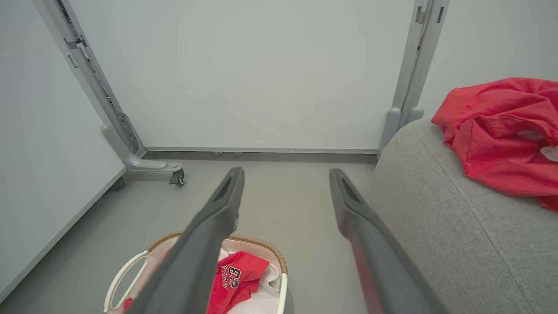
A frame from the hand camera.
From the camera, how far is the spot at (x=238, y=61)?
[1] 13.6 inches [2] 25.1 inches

[2]

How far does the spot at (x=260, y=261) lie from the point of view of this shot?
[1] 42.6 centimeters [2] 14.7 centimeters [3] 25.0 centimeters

[1]

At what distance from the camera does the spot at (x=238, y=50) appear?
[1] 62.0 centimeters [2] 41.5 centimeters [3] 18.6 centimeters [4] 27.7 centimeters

[1]

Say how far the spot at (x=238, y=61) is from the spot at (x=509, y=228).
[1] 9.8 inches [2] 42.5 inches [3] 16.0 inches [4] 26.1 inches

[4]

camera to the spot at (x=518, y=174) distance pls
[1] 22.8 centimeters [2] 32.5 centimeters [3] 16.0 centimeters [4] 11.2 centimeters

[1]

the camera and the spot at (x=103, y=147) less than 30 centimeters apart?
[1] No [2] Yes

[1]

